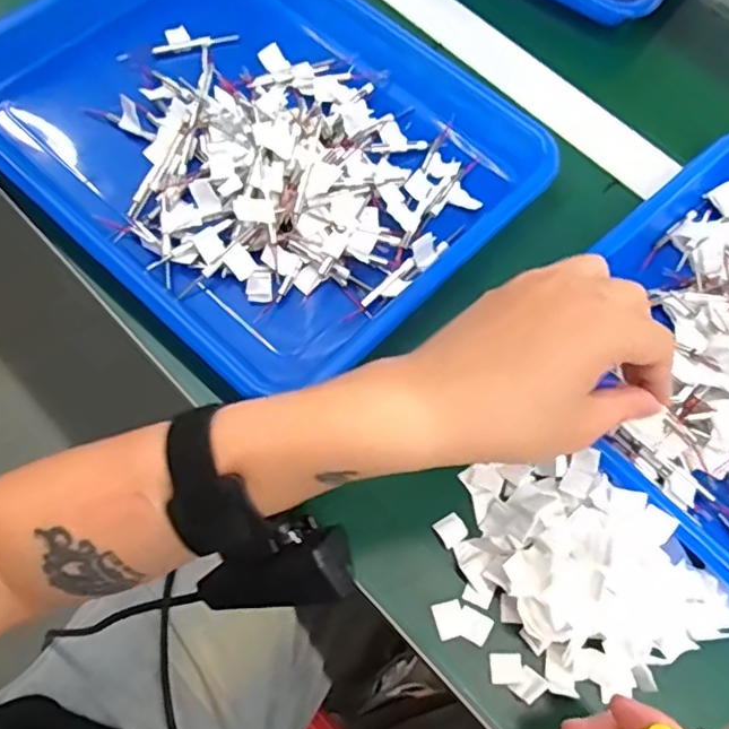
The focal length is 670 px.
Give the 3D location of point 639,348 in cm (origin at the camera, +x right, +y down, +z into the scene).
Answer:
(11.1, -0.6, 27.0)

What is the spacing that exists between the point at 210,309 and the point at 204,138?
0.12 metres

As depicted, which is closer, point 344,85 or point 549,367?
point 549,367

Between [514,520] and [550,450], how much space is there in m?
0.07

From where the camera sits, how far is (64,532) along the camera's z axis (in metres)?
0.28

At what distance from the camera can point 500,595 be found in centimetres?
32.6

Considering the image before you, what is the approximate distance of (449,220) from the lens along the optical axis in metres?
0.42

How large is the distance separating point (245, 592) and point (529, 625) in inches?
5.28

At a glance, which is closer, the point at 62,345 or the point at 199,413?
the point at 199,413

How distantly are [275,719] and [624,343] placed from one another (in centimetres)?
39.0

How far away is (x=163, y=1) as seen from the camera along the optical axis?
1.660 ft

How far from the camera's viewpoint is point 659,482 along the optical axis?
0.34m

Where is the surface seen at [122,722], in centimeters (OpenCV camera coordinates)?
(-15.7, 23.3, 43.0)

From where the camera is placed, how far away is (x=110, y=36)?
49.2 cm

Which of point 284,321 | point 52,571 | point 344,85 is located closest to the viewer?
point 52,571

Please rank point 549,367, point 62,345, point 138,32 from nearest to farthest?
point 549,367
point 138,32
point 62,345

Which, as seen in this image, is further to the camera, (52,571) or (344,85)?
(344,85)

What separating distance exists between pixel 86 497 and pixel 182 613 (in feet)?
0.73

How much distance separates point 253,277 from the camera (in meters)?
0.39

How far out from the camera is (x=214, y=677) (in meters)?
0.46

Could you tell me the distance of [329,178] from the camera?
39.6 centimetres

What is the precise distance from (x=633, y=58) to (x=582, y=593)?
55.6 cm

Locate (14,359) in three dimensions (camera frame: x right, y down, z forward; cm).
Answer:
(-69.6, -0.6, 135.9)
